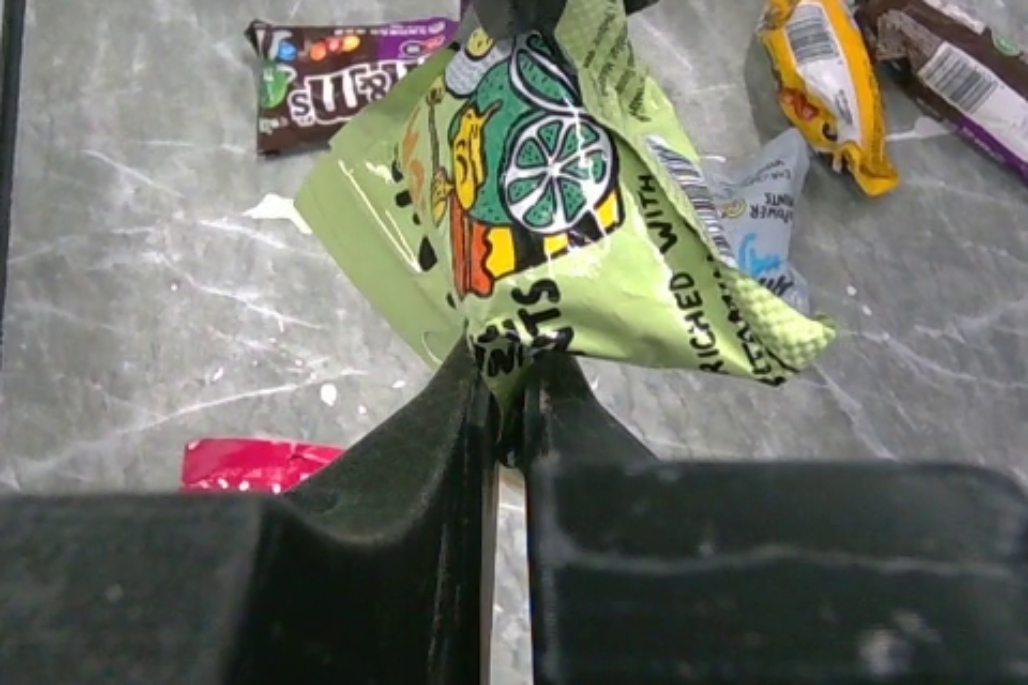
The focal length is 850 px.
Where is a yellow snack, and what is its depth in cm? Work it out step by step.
Position in the image: (808, 33)
Endpoints: (781, 91), (870, 62)
Size in pixels = √((870 − 781)² + (91 − 62)²) = 94 px
Real size ≈ 3.9 cm
Distance from the camera = focal length × real size ÷ size in pixels = 850 × 3.9 ÷ 94 = 35.3 cm
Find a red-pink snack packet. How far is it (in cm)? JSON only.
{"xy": [219, 465], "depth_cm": 32.9}
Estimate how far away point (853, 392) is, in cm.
35.3
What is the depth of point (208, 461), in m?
0.329
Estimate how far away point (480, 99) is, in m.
0.118
